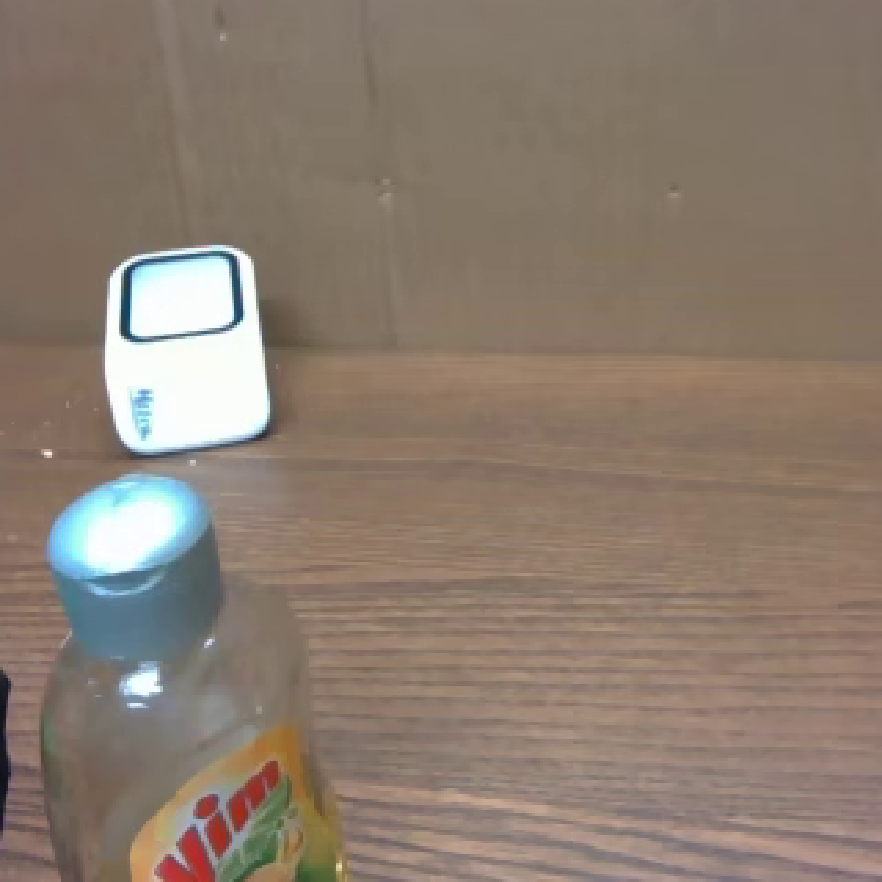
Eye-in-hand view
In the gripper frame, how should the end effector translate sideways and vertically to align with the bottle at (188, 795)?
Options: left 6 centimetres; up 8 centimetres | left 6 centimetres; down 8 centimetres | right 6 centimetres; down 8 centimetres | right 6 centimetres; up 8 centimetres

left 6 centimetres; down 8 centimetres

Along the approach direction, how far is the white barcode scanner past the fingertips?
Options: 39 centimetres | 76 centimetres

39 centimetres

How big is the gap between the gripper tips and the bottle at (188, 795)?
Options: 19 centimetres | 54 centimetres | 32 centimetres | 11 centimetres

11 centimetres

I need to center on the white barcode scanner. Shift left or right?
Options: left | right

left

